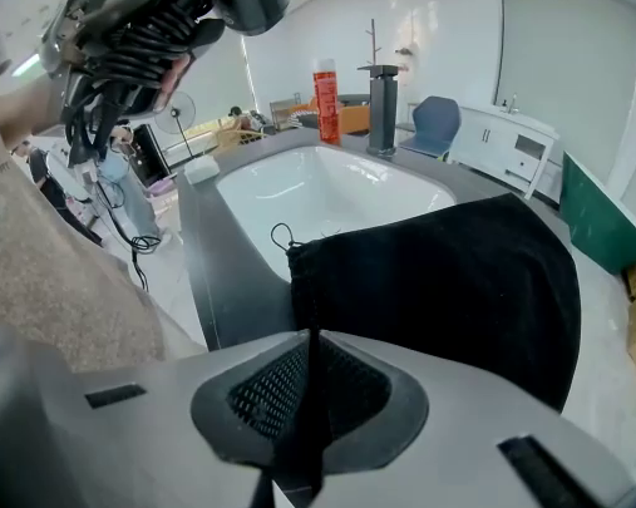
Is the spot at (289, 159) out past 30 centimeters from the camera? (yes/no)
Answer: yes
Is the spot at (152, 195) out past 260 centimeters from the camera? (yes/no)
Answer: no
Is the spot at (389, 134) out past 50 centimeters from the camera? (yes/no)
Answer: no
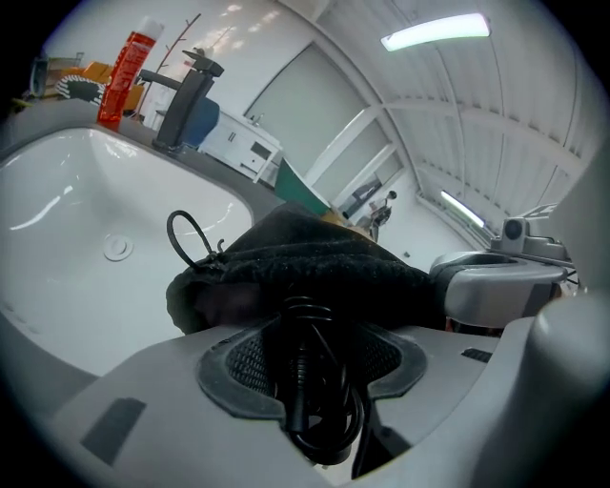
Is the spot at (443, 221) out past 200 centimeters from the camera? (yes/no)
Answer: yes
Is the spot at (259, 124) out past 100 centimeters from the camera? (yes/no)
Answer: yes
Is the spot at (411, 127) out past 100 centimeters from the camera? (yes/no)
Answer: yes
